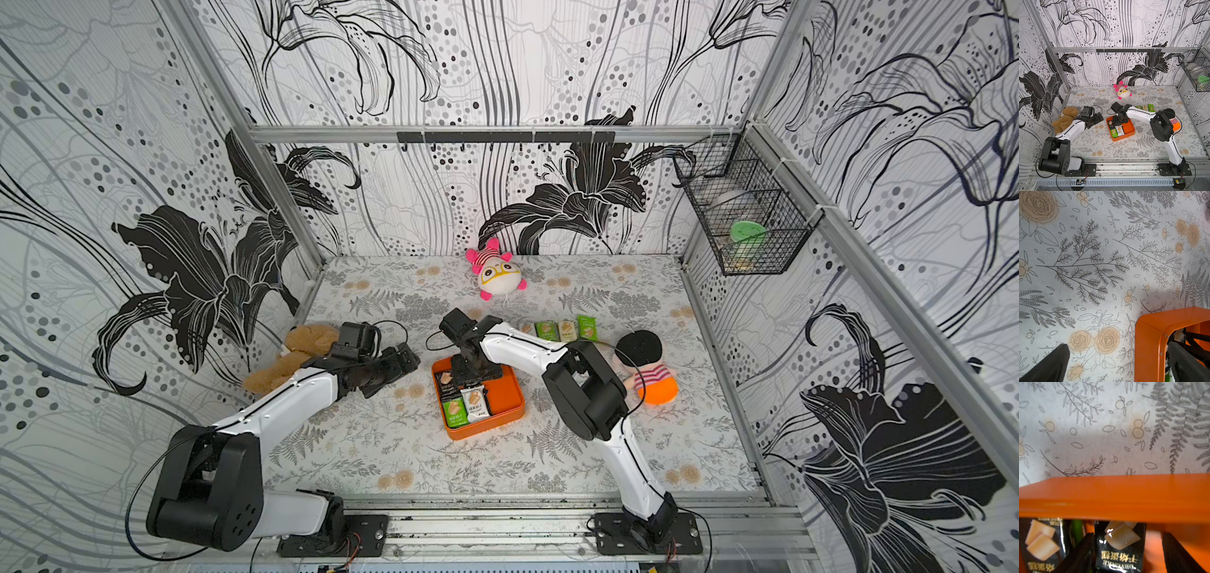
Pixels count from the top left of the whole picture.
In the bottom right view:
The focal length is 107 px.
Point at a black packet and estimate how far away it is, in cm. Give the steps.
Position in the image: (1120, 548)
Opposite edges: (1095, 546), (1144, 546)
Apparent size = 1144 - 1095 = 49 px
Physical size ≈ 4.2 cm
Distance from the camera = focal length × physical size / apparent size = 107 × 4.2 / 49 = 9.2 cm
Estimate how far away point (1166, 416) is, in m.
0.081
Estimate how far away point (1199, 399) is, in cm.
7.5
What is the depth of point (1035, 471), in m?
0.107
